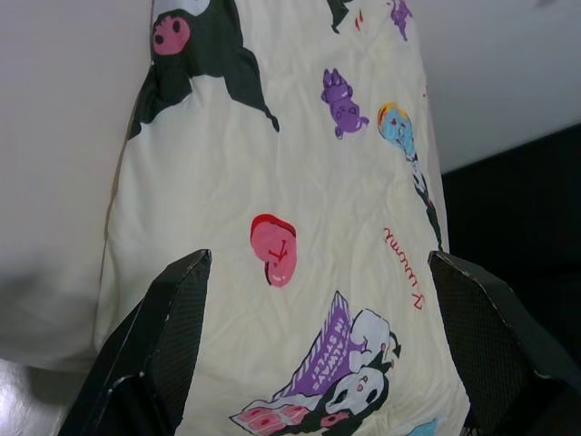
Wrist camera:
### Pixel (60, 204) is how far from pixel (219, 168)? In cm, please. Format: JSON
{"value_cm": 13.1}

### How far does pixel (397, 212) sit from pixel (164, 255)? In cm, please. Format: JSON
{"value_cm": 42.7}

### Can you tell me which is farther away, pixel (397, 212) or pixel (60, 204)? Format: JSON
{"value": "pixel (397, 212)"}

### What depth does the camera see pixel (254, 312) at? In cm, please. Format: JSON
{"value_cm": 33.4}

